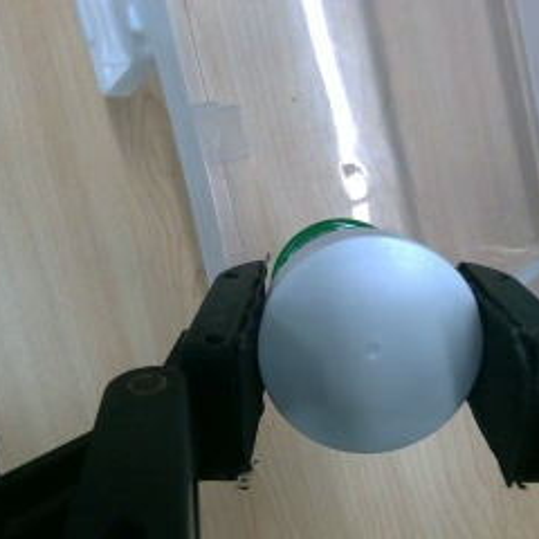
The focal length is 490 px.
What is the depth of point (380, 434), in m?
0.09
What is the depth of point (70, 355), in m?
0.27
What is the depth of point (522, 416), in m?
0.07
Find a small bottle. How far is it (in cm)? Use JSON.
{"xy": [369, 326], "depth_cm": 8.3}
